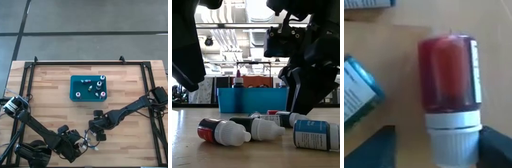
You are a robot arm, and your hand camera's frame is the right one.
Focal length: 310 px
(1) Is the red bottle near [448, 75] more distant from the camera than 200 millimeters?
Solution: no
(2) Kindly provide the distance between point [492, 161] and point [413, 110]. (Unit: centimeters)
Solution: 3 centimeters
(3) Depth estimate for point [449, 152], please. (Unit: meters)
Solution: 0.09 meters
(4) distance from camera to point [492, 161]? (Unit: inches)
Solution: 3 inches
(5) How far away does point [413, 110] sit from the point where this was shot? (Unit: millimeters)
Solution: 108 millimeters
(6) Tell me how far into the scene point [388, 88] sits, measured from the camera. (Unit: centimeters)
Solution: 11 centimeters
